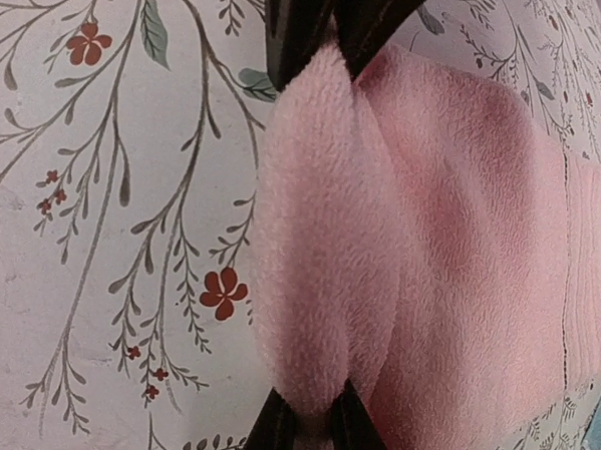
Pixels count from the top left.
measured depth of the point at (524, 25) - 174 mm
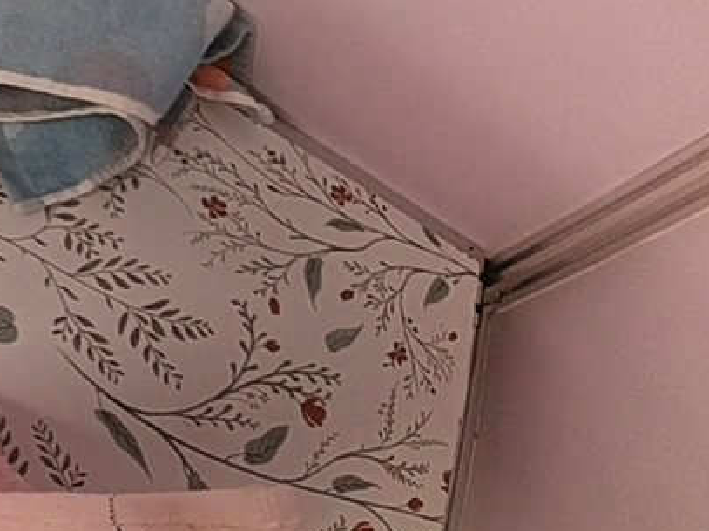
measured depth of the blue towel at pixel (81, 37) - 245 mm
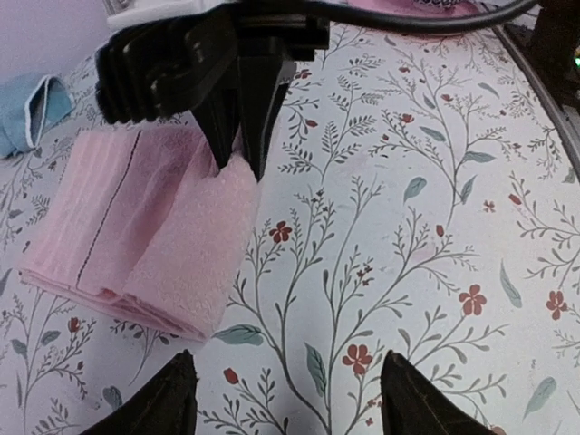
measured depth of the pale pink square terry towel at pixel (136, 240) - 197 mm
